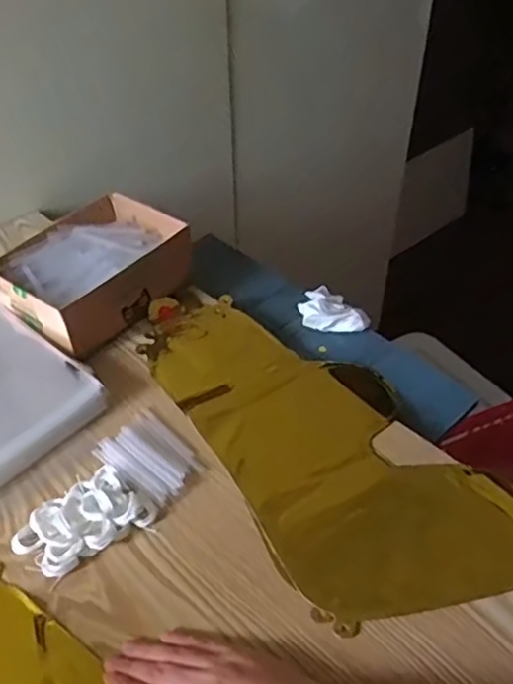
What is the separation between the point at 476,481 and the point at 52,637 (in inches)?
14.37

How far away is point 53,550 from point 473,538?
1.089 feet

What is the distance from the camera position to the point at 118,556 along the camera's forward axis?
1.667 feet

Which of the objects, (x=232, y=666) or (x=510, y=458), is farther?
(x=510, y=458)

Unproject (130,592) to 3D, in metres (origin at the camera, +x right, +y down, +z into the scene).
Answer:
(-0.096, 0.192, 0.487)

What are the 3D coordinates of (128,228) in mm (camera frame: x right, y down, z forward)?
(-147, -128, 751)

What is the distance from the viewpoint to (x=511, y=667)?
0.45 metres

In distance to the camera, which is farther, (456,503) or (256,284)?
(256,284)

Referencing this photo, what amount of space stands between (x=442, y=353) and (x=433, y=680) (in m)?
0.86

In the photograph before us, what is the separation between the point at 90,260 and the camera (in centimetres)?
69.8

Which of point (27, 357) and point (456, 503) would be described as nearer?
point (456, 503)

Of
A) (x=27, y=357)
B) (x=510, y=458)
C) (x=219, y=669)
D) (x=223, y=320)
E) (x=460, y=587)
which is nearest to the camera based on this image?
(x=219, y=669)

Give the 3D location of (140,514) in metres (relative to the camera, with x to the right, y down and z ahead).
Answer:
(-0.096, 0.143, 0.530)

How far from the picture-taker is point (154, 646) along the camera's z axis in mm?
444

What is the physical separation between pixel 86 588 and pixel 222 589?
0.11 m

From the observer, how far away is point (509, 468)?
101.7 cm

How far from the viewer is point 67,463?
0.58m

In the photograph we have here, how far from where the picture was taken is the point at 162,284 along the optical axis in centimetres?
72.4

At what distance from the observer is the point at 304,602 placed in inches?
18.94

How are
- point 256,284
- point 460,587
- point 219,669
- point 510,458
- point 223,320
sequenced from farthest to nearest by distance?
point 510,458, point 256,284, point 223,320, point 460,587, point 219,669

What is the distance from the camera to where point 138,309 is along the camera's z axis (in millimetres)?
695

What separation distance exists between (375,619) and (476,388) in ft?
2.78

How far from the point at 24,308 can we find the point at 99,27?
0.47 m
